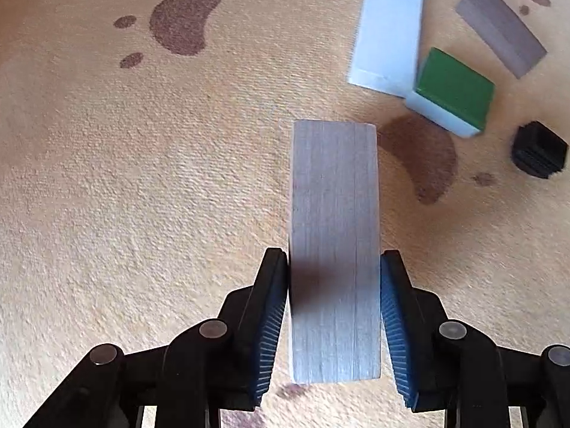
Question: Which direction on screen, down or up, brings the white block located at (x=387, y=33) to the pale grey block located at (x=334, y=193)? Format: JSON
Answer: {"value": "down"}

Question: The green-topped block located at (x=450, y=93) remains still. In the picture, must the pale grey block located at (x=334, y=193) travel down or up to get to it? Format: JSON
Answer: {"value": "up"}

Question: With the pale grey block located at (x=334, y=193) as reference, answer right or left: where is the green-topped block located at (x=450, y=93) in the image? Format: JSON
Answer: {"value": "right"}

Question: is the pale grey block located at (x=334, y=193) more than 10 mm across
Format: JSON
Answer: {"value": true}

